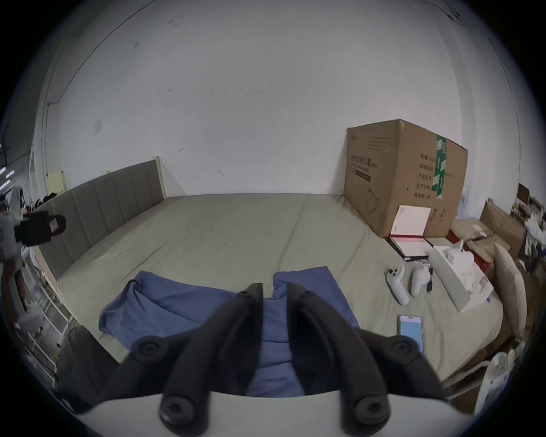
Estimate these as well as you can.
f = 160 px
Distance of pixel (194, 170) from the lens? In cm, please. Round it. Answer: Close to 115 centimeters.
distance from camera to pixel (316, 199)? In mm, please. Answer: Around 1033 millimeters.
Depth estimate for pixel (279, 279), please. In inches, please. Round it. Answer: 16 inches, roughly.
